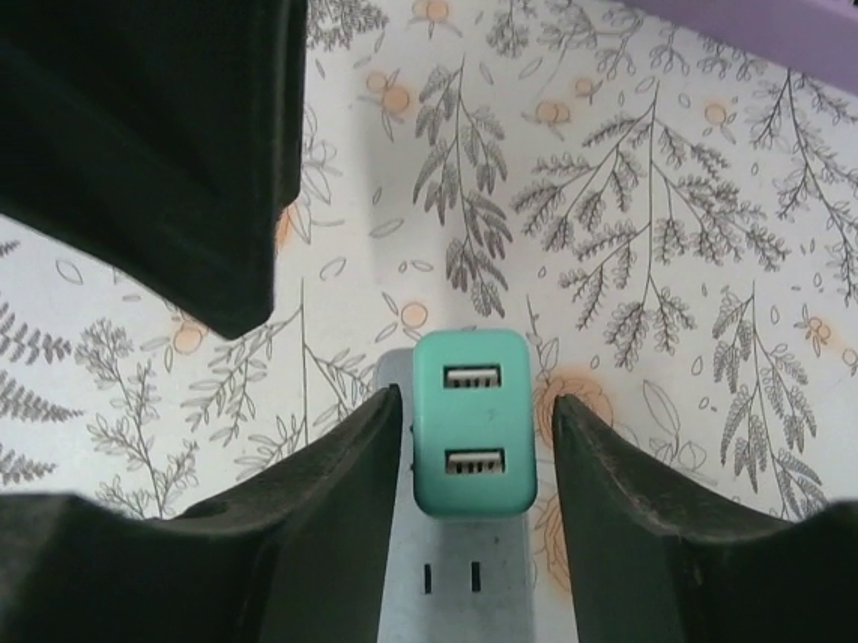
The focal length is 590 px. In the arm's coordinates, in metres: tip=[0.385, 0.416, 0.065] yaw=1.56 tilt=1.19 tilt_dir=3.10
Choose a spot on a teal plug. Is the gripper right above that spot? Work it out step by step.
Teal plug: pixel (474, 445)
Spot straight below the gripper: (476, 405)
Gap right in the picture ≈ -0.002 m
Gap up in the picture ≈ -0.012 m
Picture right, in the arm's axes = (cos(yaw), sin(yaw)) = (cos(1.56), sin(1.56)) = (0.011, 1.000)
Picture up, in the arm's axes = (-sin(yaw), cos(yaw)) = (-1.000, 0.011)
Move = gap right × picture right + gap up × picture up = -0.002 × (0.011, 1.000) + (-0.012) × (-1.000, 0.011) = (0.012, -0.002) m
Goal = tip + move = (0.385, 0.416) + (0.012, -0.002) = (0.397, 0.414) m
Length of the move = √(0.012² + (-0.002)²) = 0.012 m
Lined up (within 0.02 m)? 0.012 < 0.02, so yes
